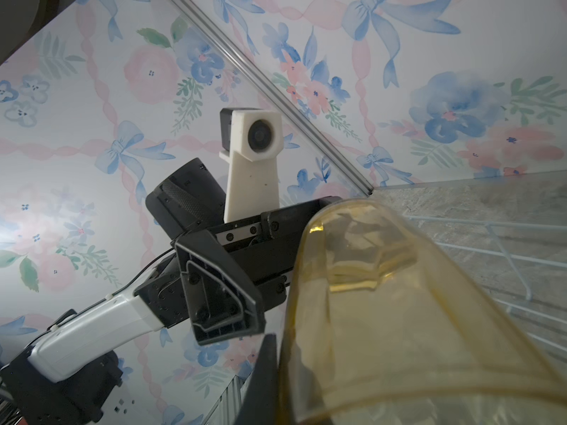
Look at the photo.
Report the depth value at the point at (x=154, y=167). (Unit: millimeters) ~661 mm
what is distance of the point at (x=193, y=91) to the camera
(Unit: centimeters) ~69.2 cm
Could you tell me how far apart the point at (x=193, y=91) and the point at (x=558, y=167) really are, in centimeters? ~80.6 cm
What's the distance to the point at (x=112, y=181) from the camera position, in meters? ~0.630 m
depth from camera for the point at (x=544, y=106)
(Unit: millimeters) ~329 mm
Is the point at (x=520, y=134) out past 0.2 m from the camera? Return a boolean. True
